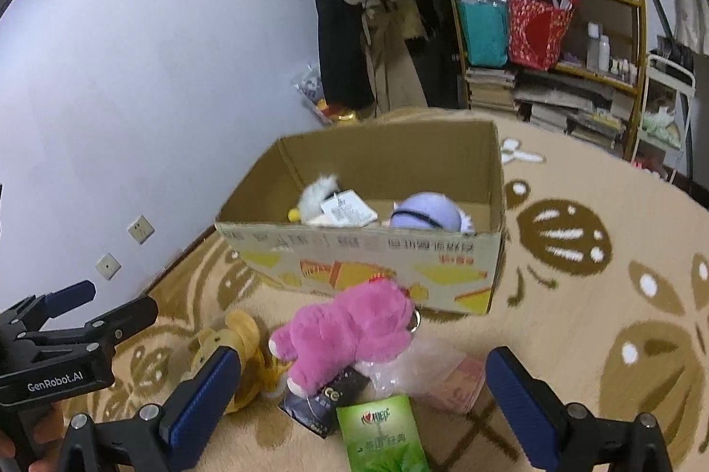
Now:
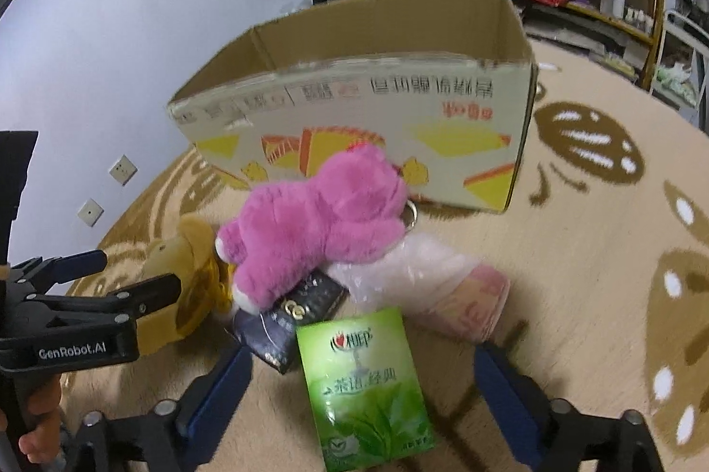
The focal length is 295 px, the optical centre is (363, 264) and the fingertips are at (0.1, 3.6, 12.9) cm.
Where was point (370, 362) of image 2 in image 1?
[388, 430]
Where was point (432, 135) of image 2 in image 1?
[431, 272]
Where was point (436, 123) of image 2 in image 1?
[434, 266]
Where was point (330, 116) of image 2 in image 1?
[356, 255]
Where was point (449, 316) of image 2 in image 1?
[442, 397]
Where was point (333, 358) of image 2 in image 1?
[363, 428]
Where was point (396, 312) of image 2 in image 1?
[405, 397]
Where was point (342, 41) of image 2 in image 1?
[358, 161]
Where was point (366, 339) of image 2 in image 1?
[385, 415]
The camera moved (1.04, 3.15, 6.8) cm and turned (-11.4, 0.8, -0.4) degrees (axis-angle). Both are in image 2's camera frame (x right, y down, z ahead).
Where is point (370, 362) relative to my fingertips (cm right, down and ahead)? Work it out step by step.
Match in image 1: (388, 430)
Lens distortion: too large to triangulate
Depth: about 12.8 cm
Right of the camera = (x - centre x) * depth / focal length = (370 - 363) * 12.8 / 295 = 0.3 cm
Down from the camera = (y - centre y) * depth / focal length = (362 - 264) * 12.8 / 295 = 4.3 cm
From the fingertips = (right, down, depth) - fingertips = (0.3, 4.3, 12.8) - (0.1, 3.6, 12.9) = (0.2, 0.7, -0.1) cm
Between the fingers? yes
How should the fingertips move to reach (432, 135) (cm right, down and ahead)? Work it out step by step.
Match in image 1: (431, 272)
Lens distortion: too large to triangulate
Depth: about 14.0 cm
Right of the camera: about 3.6 cm
Down from the camera: about -6.7 cm
From the fingertips = (right, down, depth) - fingertips = (3.6, -6.7, 14.0) - (0.1, 3.6, 12.9) = (3.5, -10.3, 1.1) cm
Between the fingers? no
